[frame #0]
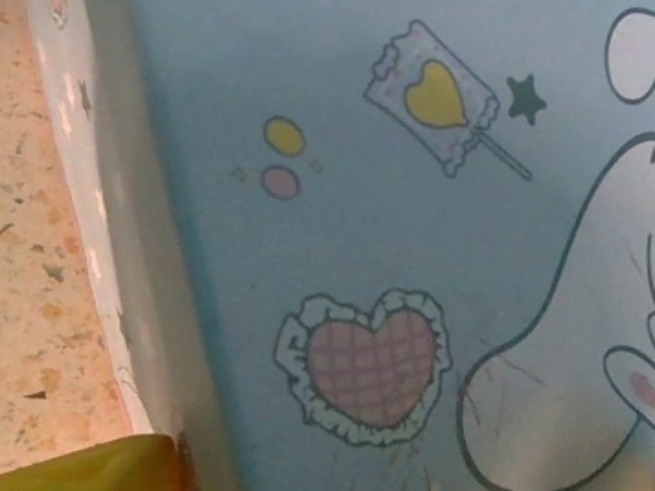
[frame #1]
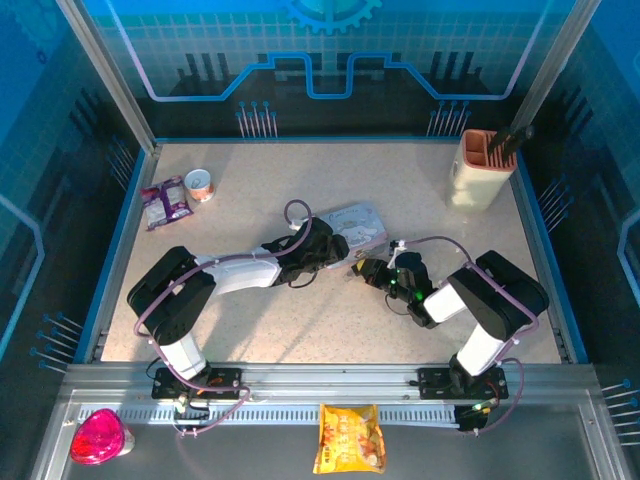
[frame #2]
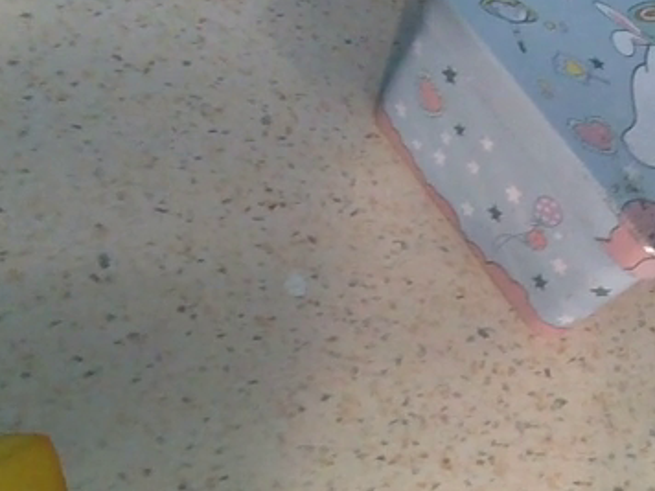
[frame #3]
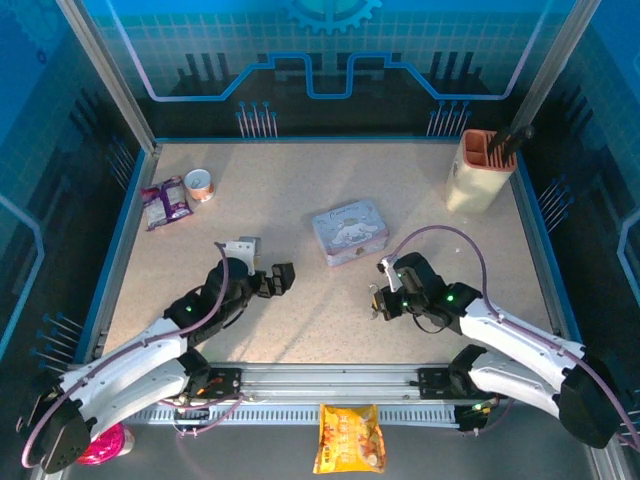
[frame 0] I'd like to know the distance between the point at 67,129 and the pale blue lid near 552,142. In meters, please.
roughly 0.072 meters

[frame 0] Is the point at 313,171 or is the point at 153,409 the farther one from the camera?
the point at 153,409

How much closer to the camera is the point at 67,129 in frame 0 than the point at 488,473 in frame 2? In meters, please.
0.132 meters

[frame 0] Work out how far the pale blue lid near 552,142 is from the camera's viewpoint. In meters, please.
roughly 0.081 meters

